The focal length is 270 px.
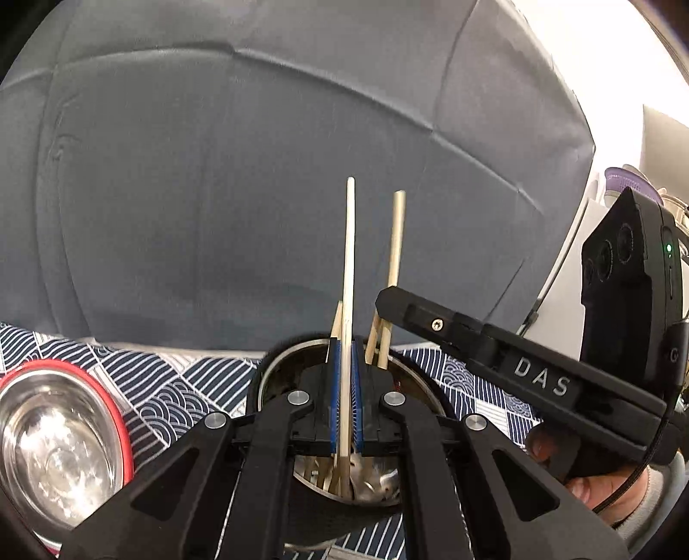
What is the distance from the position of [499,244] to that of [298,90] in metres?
0.39

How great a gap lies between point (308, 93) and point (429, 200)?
0.591 ft

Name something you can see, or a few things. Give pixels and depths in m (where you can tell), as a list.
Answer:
- steel cup (275, 374): 0.121 m
- blue-and-white patterned cloth (172, 387): 0.227 m
- single pale chopstick (349, 267)

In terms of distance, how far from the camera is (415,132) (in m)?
0.24

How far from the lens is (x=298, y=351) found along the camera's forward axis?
0.445ft

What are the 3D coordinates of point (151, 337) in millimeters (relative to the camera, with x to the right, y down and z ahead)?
(-223, 66, 245)

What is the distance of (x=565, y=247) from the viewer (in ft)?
1.86

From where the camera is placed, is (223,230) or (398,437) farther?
(223,230)

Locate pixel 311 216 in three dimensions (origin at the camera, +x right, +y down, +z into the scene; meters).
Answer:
(-0.031, -0.061, 0.248)

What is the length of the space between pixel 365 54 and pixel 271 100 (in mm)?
98

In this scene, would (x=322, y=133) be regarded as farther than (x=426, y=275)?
No

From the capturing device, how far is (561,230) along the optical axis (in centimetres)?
48.6

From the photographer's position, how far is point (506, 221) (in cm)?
36.9

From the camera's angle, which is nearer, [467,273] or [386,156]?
[386,156]

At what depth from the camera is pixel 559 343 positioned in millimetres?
578

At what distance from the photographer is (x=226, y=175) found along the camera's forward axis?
0.20 metres

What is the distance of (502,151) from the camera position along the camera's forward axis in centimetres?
29.0
